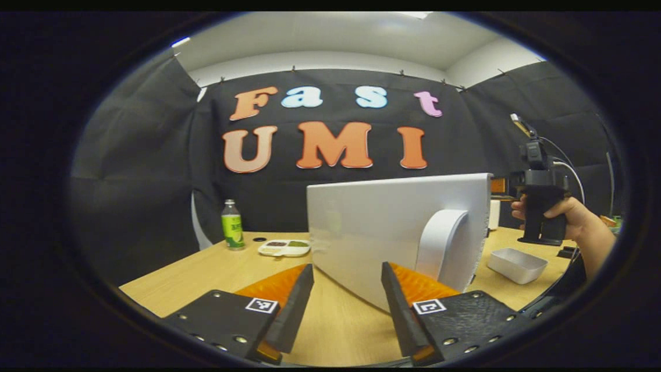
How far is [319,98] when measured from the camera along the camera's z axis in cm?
102.2

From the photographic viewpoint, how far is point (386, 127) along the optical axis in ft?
3.333

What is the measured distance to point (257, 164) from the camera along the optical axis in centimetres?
95.0

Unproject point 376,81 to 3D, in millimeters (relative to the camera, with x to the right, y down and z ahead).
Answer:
(300, -824, 1065)

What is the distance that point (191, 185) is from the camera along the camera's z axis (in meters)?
0.884

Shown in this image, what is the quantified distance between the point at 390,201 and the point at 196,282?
43.9 centimetres

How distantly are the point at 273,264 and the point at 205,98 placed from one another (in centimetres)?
137.6

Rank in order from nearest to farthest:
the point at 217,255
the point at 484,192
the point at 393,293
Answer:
the point at 393,293, the point at 484,192, the point at 217,255

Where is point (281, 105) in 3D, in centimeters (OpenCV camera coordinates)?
(-29.8, -55.4, 99.9)

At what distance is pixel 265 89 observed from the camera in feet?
3.353

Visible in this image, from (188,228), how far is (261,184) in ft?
1.846

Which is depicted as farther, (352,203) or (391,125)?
(391,125)

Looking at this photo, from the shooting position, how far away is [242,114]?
98.4 cm

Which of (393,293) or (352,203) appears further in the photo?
(352,203)

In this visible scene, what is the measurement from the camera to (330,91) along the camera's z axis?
102.9 cm

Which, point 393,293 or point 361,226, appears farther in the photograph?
point 361,226

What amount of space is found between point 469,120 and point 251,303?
1.651m

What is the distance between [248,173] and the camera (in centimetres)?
94.7

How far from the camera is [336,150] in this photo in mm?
978

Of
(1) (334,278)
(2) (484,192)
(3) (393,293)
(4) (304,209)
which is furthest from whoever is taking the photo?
(4) (304,209)

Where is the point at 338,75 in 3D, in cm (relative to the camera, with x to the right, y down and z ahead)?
(4.5, -86.1, 106.4)

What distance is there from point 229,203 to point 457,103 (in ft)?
5.412

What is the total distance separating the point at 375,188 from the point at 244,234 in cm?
78.5
